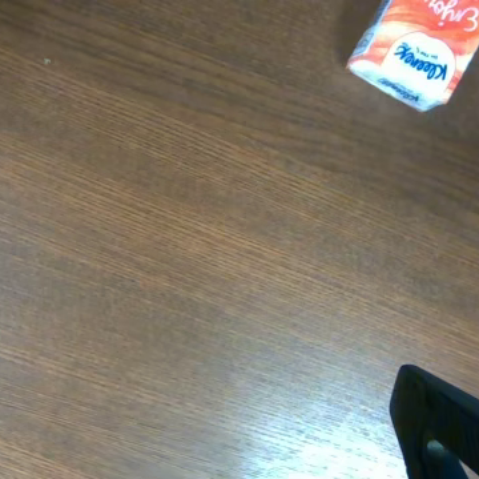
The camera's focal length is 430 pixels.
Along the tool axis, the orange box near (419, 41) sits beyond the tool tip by 180 mm.
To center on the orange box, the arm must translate right.
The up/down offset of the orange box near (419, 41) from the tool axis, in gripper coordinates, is 67 mm up.
